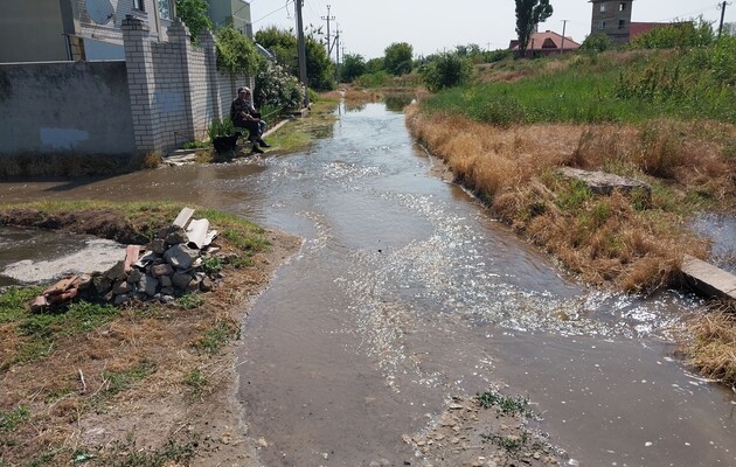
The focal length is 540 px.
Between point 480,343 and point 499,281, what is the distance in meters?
1.47

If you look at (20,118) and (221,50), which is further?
(221,50)

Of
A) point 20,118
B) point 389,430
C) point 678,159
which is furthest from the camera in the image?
point 20,118

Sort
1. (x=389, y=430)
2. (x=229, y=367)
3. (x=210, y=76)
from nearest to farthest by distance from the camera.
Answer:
(x=389, y=430) → (x=229, y=367) → (x=210, y=76)

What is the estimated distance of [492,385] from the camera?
4.04m

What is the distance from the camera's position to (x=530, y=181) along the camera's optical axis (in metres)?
8.56

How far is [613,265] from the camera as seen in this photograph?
235 inches

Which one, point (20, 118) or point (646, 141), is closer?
point (646, 141)

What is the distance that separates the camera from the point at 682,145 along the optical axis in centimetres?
977

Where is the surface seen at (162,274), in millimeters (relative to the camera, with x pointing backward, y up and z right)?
(-5195, -398, -1969)

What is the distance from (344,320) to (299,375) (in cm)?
98

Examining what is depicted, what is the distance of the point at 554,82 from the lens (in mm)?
20016

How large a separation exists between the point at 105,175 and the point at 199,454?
9.74m

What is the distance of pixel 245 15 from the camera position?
4131cm

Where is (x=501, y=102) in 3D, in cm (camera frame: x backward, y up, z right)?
(-1469, 357, 363)

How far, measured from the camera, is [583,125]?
39.2 feet

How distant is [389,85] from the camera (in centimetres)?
6097

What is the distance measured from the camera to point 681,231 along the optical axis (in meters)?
6.79

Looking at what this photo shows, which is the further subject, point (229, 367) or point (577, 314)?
point (577, 314)

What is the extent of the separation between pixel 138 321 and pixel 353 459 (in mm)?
2488

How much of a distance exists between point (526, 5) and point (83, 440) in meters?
60.9

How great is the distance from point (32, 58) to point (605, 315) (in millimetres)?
17935

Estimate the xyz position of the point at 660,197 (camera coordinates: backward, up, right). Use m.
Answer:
(-7.91, 0.52, 4.28)
